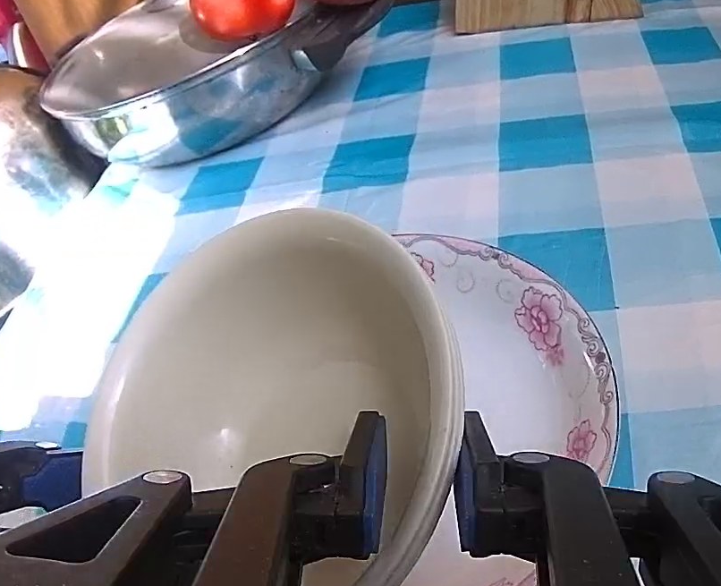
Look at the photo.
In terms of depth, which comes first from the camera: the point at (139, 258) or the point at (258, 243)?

the point at (258, 243)

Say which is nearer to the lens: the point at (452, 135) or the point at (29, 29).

the point at (452, 135)

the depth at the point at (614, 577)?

about 63 mm

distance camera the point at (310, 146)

about 466 mm

